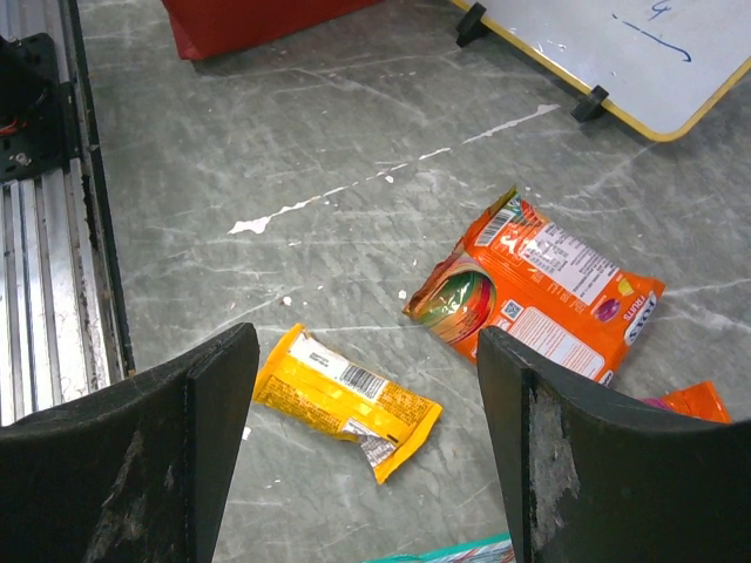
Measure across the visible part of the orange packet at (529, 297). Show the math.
Physical size: about 14.1 cm
Edges: (454, 249), (624, 358)
Size in the image = sqrt((624 - 454)^2 + (358 - 249)^2) = 202 px
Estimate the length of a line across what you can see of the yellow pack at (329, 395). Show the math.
Physical size: about 12.5 cm
Edges: (269, 358), (416, 448)
Size in the image = sqrt((416 - 269)^2 + (448 - 358)^2) = 172 px
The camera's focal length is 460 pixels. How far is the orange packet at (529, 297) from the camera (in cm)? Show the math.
Depth = focal length * physical size / size in the image = 460 * 14.1 / 202 = 32.1 cm
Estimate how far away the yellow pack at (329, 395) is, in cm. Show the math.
Depth = focal length * physical size / size in the image = 460 * 12.5 / 172 = 33.4 cm
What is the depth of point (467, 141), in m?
0.427
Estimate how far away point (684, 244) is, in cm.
36.8
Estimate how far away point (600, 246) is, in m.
0.374
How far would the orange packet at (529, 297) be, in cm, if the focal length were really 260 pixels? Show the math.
Depth = focal length * physical size / size in the image = 260 * 14.1 / 202 = 18.1 cm
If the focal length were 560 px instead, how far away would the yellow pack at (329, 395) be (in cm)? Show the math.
Depth = focal length * physical size / size in the image = 560 * 12.5 / 172 = 40.7 cm
